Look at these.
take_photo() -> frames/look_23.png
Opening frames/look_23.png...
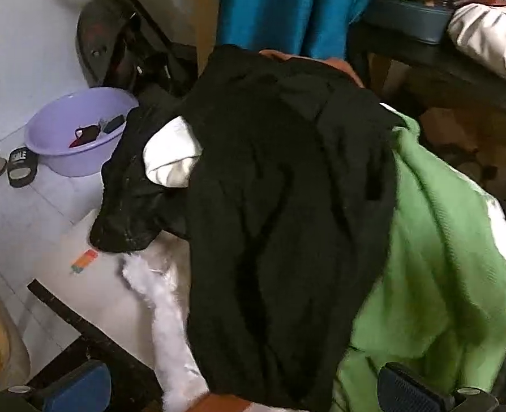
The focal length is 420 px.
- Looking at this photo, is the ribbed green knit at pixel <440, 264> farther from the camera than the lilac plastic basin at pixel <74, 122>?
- No
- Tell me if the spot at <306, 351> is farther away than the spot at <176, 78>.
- No
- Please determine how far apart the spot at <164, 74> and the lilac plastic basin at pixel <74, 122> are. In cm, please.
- About 52.7 centimetres, straight-line.
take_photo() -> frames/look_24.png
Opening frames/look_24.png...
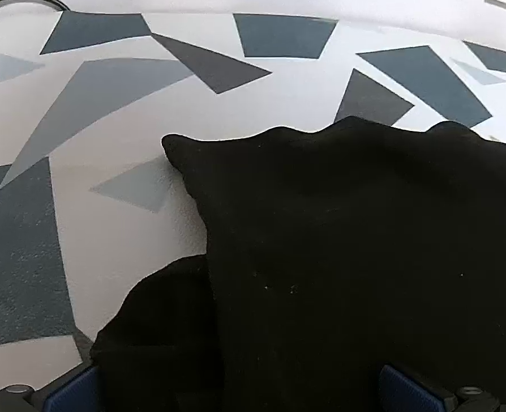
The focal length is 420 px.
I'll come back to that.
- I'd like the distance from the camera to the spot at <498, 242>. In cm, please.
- The spot at <498, 242> sits about 18.0 centimetres away.
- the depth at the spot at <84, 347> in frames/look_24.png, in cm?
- The spot at <84, 347> in frames/look_24.png sits about 15.2 centimetres away.
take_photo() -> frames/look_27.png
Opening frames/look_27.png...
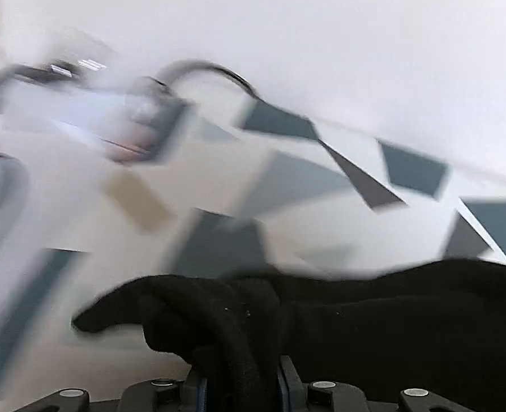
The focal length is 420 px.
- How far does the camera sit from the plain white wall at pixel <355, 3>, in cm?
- About 46.8 centimetres.
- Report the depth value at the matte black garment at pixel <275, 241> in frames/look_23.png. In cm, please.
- I'd say 36.6 centimetres.
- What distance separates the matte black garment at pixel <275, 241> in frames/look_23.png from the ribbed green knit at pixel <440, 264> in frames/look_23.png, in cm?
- About 14.1 centimetres, straight-line.
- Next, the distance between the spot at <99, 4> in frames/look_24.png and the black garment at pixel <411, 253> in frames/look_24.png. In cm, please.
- Just about 39.5 centimetres.
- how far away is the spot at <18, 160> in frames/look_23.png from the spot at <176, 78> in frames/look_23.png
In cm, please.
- Somewhere around 69.4 centimetres.
